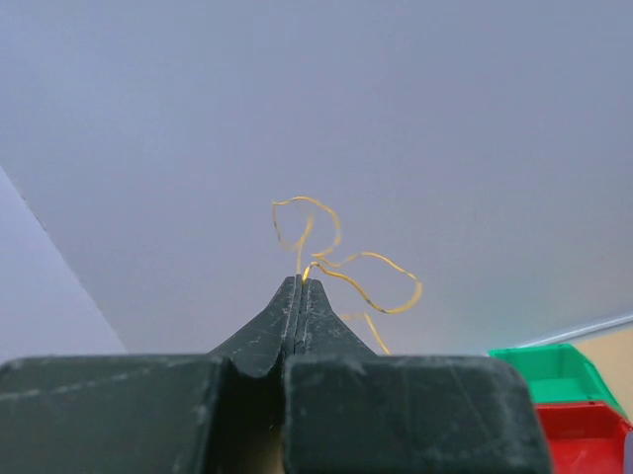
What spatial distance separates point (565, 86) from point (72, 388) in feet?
2.31

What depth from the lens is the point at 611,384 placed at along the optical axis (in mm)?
679

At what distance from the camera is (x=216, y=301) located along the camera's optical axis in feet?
2.19

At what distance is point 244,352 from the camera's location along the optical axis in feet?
0.26

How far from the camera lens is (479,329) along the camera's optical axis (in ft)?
2.54

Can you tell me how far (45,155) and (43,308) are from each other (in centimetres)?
20.9

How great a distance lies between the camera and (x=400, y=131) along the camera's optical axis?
57.0 centimetres

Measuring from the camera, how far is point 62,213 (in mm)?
563

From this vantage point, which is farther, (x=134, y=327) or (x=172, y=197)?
(x=134, y=327)

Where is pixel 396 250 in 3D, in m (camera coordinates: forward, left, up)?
(0.664, -0.131, -0.013)

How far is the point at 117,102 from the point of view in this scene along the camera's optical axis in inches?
19.85

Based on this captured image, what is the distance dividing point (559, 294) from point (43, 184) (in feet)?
2.98

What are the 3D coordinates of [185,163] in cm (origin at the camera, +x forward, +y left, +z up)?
(55.3, 19.2, 11.3)

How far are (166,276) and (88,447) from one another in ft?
2.13

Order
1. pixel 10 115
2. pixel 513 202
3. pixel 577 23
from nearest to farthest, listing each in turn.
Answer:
pixel 10 115 → pixel 577 23 → pixel 513 202

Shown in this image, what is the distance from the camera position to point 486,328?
2.543 ft
